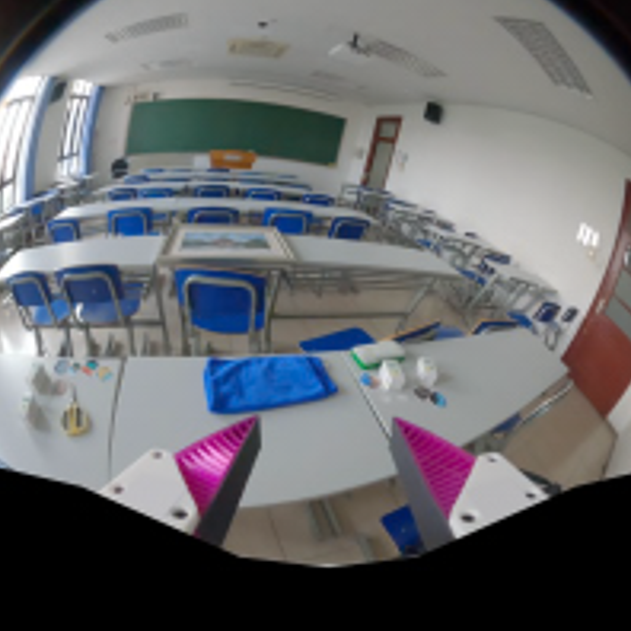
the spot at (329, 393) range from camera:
25.4 inches
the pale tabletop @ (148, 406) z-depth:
19.7 inches
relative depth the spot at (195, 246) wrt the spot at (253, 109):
-159.0 inches
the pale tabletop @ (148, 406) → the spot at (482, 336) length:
48.8 inches
